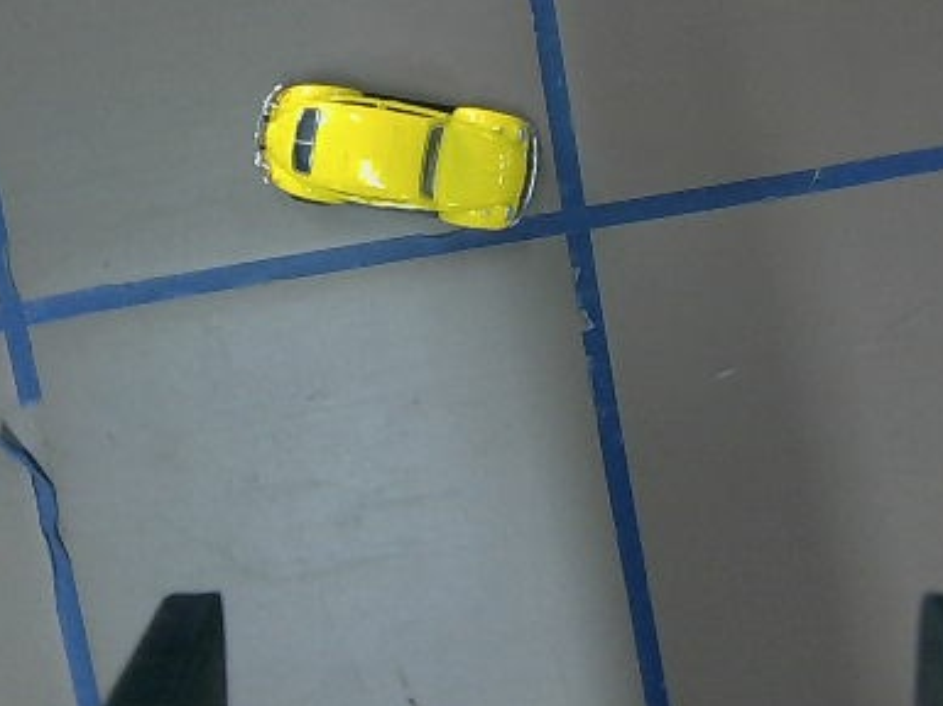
What offset, measured in the gripper's frame, separates the fingertips from the car @ (398, 153)? -> 1.7 in to the left, 2.0 in up, 11.2 in forward
